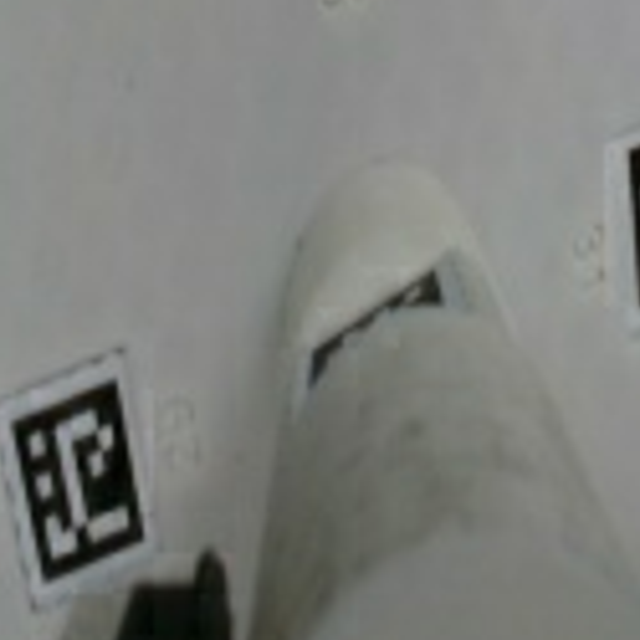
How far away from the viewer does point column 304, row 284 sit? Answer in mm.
149 millimetres
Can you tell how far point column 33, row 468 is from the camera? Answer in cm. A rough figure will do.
17 centimetres
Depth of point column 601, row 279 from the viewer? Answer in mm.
166 millimetres
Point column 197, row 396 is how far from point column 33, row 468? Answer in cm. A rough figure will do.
3 centimetres
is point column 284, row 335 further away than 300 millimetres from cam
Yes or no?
no
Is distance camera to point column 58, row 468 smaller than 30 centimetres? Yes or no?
yes
